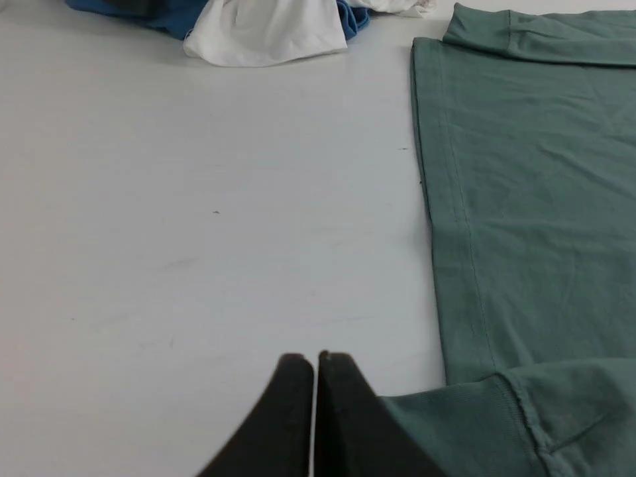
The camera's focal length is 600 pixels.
> Which lies at the greater depth: the spot at x=228, y=414 or the spot at x=362, y=128?
spot at x=362, y=128
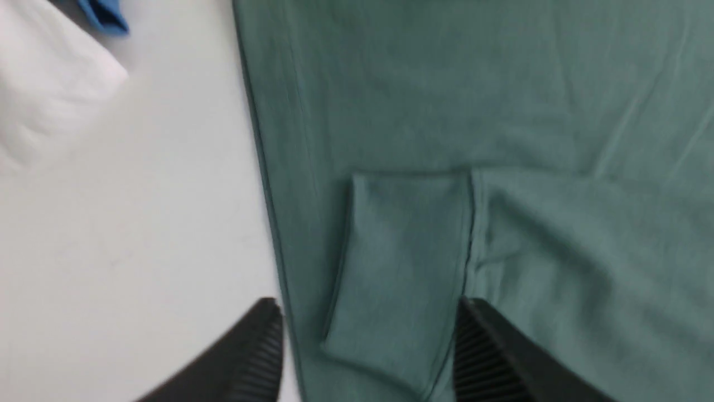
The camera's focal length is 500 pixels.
> Which lies at the greater depth: the spot at x=502, y=322 or the spot at x=4, y=141?
spot at x=4, y=141
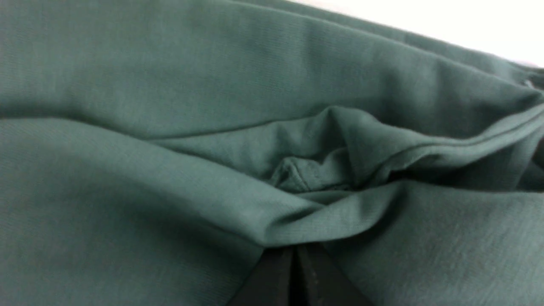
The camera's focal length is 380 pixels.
> Which lies at the greater depth: the spot at x=128, y=263 or the spot at x=310, y=255?
spot at x=128, y=263
